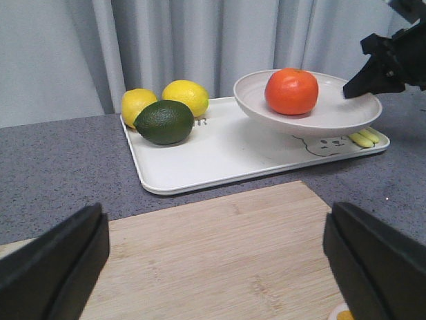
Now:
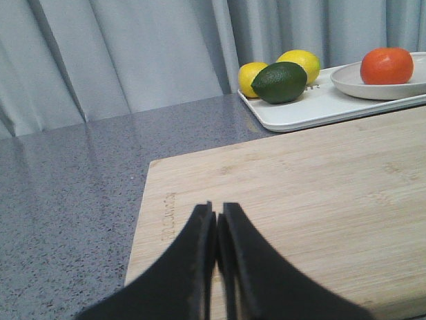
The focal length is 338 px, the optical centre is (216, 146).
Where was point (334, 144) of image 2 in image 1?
[209, 236]
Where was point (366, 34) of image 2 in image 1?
[256, 65]
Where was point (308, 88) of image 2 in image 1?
[196, 122]
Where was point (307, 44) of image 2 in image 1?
[199, 68]
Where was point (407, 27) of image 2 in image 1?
[292, 62]
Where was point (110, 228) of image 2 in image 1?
out of view
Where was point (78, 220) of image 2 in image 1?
out of view
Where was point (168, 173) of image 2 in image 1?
hidden
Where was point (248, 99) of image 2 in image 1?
[130, 130]
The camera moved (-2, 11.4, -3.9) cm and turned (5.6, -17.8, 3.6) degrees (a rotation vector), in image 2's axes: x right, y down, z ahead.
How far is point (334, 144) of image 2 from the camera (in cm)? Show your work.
Match in image 1: (209, 236)
Lens distortion: small
Corrected for the turn = (209, 236) rotated by (-5.6, 17.8, -3.6) degrees = (326, 275)
Shift in y = 275 − 144 = 131 px
Pixels from centre = 275 − 146 = 129 px
Depth = (focal length × move down − pixels from centre × move ahead) ÷ shift = (338 × 11.4 − 129 × (-3.9)) ÷ 131 = (3853.2 − (-503.1)) ÷ 131 = 4356.3 ÷ 131 = 33.3 cm
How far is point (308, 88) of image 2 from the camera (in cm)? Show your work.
Match in image 1: (196, 122)
Lens distortion: small
Corrected for the turn = (196, 122) rotated by (-5.6, 17.8, -3.6) degrees = (302, 153)
Shift in y = 153 − 88 = 65 px
Pixels from centre = 153 − 146 = 7 px
Depth = (focal length × move down − pixels from centre × move ahead) ÷ shift = (338 × 11.4 − 7 × (-3.9)) ÷ 65 = (3853.2 − (-27.3)) ÷ 65 = 3880.5 ÷ 65 = 59.7 cm
